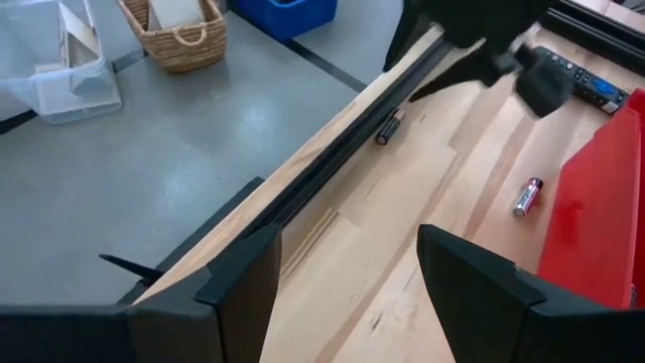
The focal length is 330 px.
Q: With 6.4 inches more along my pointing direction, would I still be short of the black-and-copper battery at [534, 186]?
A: yes
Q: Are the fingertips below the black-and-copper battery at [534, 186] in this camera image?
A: Yes.
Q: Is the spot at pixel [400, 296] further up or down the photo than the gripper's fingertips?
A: The spot at pixel [400, 296] is further down in the photo.
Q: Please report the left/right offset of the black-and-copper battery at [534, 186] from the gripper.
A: 8.0 inches right to line up with the black-and-copper battery at [534, 186].
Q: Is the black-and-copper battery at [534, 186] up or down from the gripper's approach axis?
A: To aim directly at the black-and-copper battery at [534, 186], the end effector must shift, in its own frame, down.
